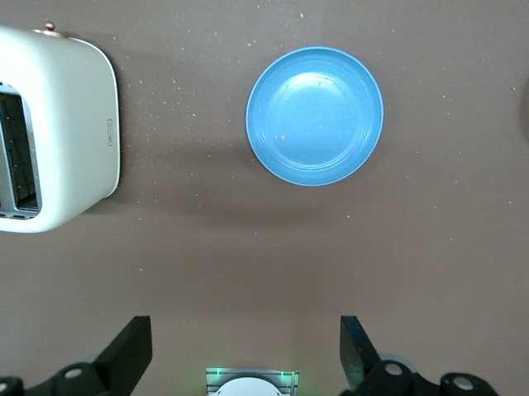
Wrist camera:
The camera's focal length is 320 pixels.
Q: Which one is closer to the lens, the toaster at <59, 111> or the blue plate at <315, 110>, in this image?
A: The toaster
